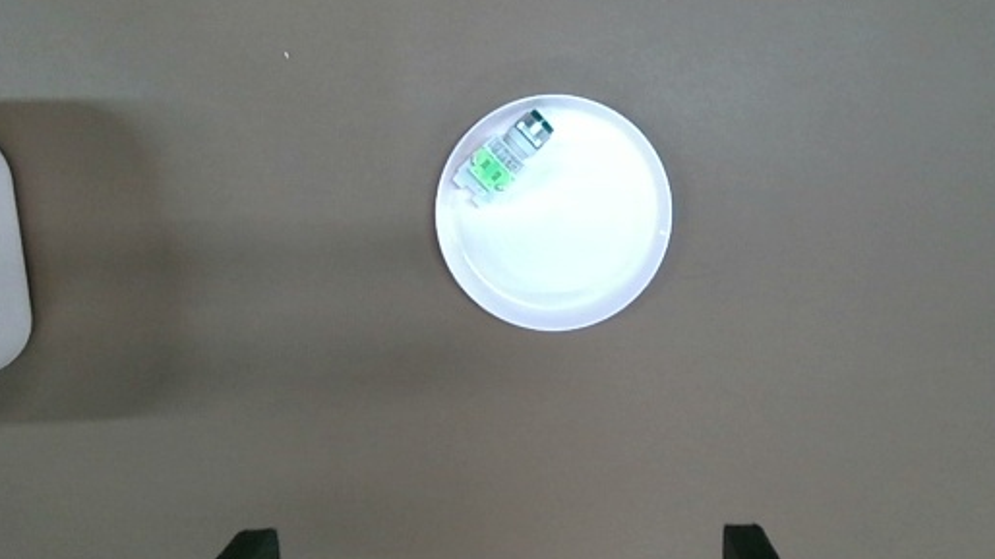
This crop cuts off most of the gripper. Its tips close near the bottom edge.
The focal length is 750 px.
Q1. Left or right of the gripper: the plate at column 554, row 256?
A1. Right.

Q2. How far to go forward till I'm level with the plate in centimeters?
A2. 44.6 centimeters.

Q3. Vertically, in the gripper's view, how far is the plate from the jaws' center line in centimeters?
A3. 1.8 centimeters up.

